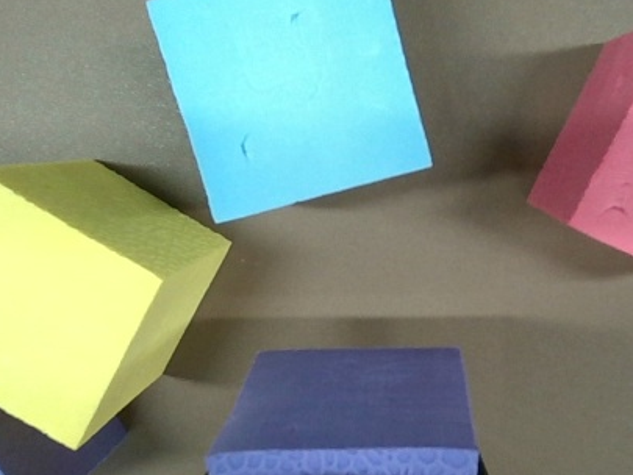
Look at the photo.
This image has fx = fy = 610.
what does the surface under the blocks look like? plain, flat grey-brown surface
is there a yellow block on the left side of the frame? Yes, a yellow block is at the left, partly cut off by the frame edge.
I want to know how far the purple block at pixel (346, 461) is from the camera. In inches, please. Close to 4.9 inches.
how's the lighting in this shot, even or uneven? It's uneven, with bright faces on some blocks and soft shadows beside them.
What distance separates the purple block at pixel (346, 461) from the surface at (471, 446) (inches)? Best guess: 1.0 inches.
